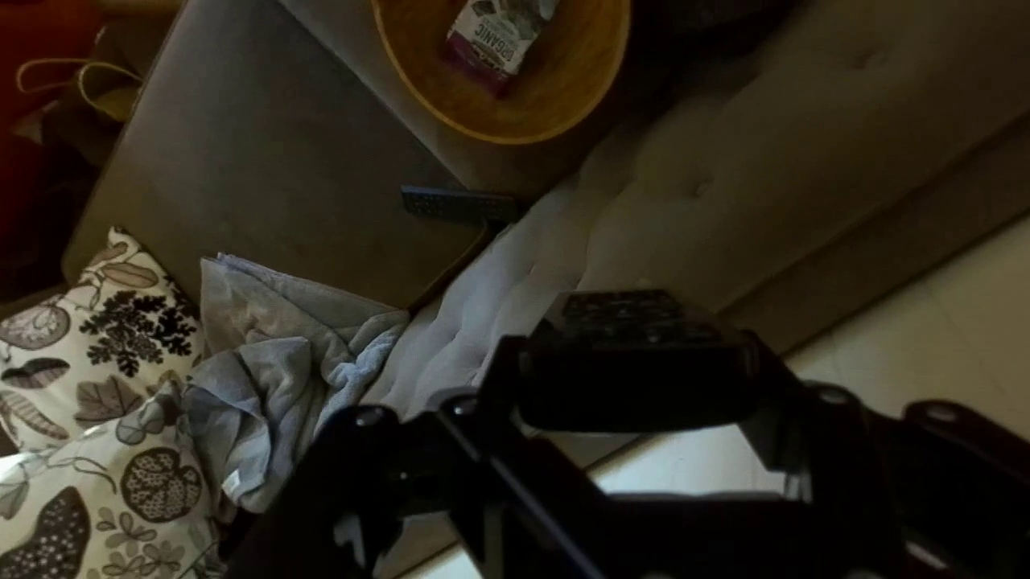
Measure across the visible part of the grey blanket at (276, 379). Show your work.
Actual size ≈ 36.4 cm
Opposite edges: (237, 505), (308, 281)
Size in pixels = √((308 − 237)² + (505 − 281)²) = 235 px
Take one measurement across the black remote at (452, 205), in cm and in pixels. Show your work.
Actual size ≈ 17.8 cm
Opposite edges: (403, 201), (519, 211)
Size in pixels = √((519 − 403)² + (211 − 201)²) = 116 px
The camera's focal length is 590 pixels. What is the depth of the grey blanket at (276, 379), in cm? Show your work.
Depth = focal length × actual size / size in pixels = 590 × 36.4 / 235 = 91.4 cm
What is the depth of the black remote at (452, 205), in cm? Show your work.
Depth = focal length × actual size / size in pixels = 590 × 17.8 / 116 = 90.5 cm
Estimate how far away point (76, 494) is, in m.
0.821
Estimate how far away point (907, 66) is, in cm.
42.7
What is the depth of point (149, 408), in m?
0.905
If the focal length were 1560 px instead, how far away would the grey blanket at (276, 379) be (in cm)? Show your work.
Depth = focal length × actual size / size in pixels = 1560 × 36.4 / 235 = 241.6 cm
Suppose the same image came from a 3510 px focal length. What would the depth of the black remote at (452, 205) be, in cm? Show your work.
Depth = focal length × actual size / size in pixels = 3510 × 17.8 / 116 = 538.6 cm
